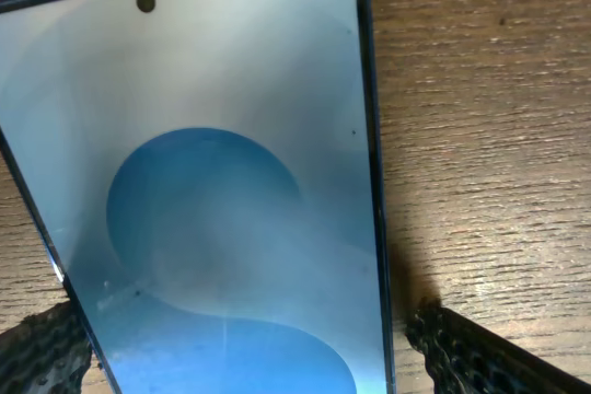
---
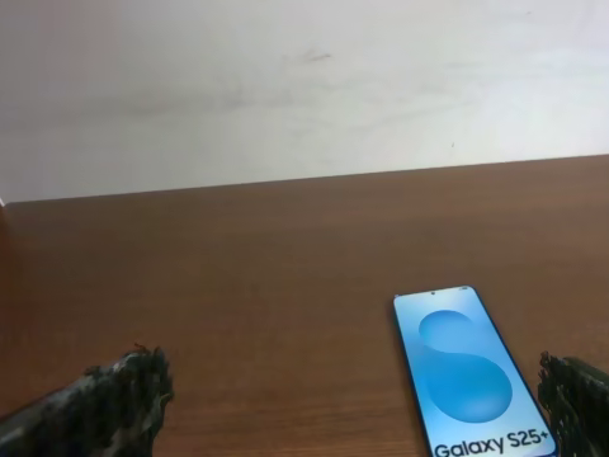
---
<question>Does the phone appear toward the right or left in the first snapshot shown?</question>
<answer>left</answer>
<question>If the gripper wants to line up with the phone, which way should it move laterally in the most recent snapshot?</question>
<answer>right</answer>
